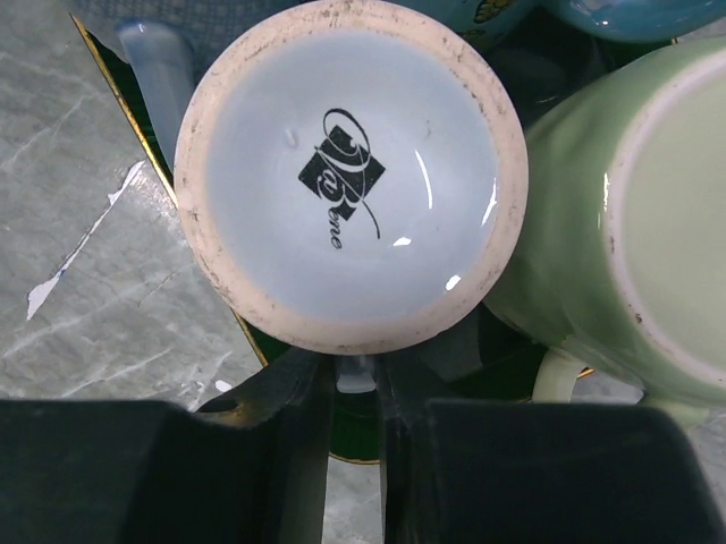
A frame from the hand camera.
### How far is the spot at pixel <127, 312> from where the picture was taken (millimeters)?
approx. 191mm

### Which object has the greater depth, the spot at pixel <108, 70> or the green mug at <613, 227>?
the spot at pixel <108, 70>

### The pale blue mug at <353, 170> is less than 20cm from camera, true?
yes

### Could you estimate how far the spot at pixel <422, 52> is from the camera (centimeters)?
approx. 8.1cm

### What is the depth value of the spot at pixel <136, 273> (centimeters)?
approx. 18.9cm

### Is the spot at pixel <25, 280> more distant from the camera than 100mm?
yes

